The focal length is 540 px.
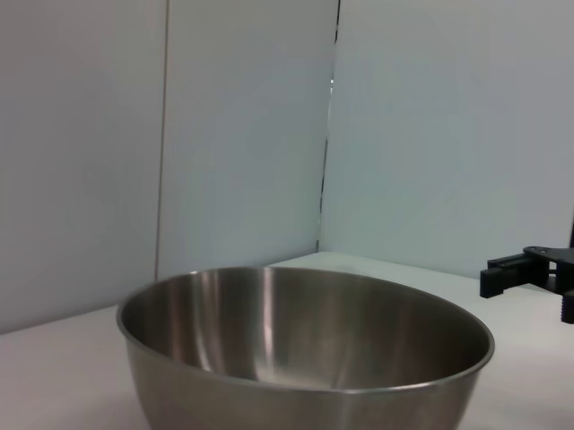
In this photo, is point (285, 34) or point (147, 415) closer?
point (147, 415)

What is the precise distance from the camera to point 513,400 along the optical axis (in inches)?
17.06

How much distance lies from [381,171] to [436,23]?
238 millimetres

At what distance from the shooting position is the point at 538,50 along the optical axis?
757 millimetres

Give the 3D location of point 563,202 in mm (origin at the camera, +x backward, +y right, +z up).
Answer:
(-753, 386, 20)

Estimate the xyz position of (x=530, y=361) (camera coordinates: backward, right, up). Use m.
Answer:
(-0.521, 0.235, -0.136)

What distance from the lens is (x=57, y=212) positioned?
52.6cm

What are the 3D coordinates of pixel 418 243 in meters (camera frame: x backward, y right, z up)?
(-0.871, 0.219, -0.041)

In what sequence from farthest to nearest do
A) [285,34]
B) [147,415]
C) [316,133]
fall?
1. [316,133]
2. [285,34]
3. [147,415]

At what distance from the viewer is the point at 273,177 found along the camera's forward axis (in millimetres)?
827

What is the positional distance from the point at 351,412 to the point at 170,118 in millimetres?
468

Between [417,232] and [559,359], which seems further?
[417,232]

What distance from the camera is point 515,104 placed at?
2.552 ft

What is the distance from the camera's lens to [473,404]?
0.422m

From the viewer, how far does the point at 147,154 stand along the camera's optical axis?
60.9 cm

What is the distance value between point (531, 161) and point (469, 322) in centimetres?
51.4

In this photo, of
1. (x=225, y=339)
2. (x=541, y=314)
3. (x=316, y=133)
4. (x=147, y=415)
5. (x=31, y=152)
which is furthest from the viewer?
(x=316, y=133)

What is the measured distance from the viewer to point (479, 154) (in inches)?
31.87

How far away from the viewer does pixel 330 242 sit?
0.961 meters

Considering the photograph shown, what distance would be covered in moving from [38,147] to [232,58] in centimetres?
29.5

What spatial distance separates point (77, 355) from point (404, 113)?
2.023 feet

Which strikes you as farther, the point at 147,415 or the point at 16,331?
the point at 16,331

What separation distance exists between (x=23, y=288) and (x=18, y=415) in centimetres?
17.7
